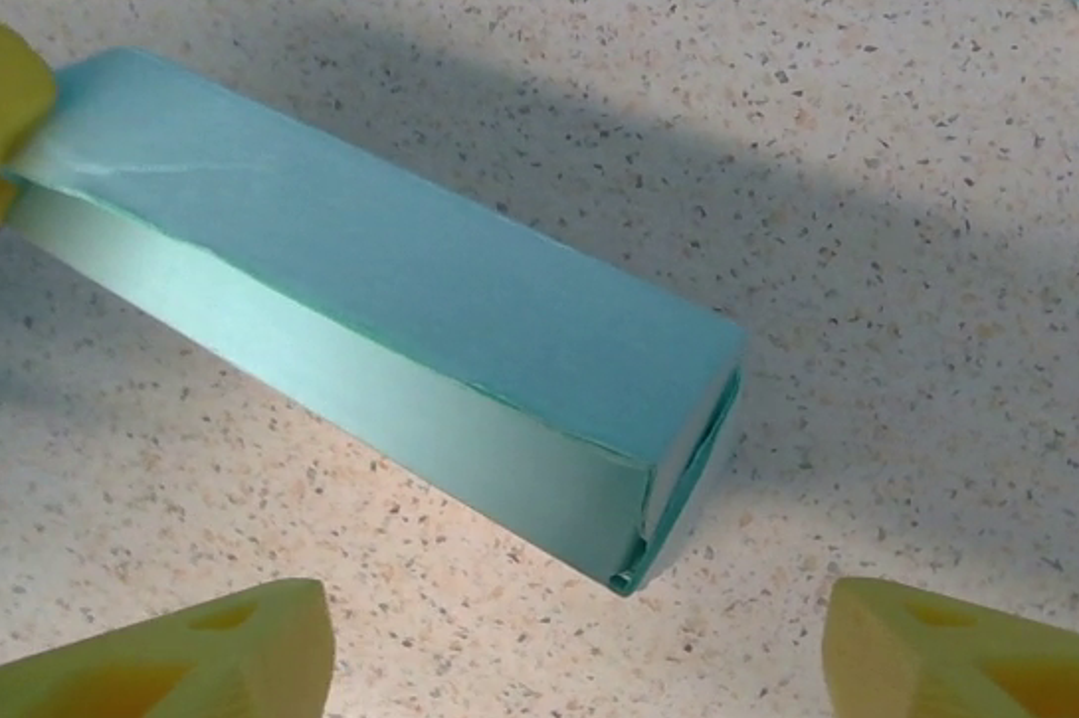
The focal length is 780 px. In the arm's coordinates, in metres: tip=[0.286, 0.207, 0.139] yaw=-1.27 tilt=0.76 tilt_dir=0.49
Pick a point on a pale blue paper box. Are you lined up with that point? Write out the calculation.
Pale blue paper box: pixel (387, 313)
Where the gripper would land if it went straight down: (657, 584)
Offset right in the picture ≈ -0.035 m
Offset up in the picture ≈ 0.045 m
Picture right, in the arm's axes = (cos(yaw), sin(yaw)) = (cos(-1.27), sin(-1.27)) = (0.296, -0.955)
Picture up, in the arm's axes = (-sin(yaw), cos(yaw)) = (0.955, 0.296)
Move = offset right × picture right + offset up × picture up = -0.035 × (0.296, -0.955) + 0.045 × (0.955, 0.296) = (0.033, 0.047) m
Target = tip + move = (0.286, 0.207) + (0.033, 0.047) = (0.319, 0.254) m
Length of the move = √(0.033² + 0.047²) = 0.057 m
Lined up (within 0.02 m)? 0.057 ≥ 0.02, so no
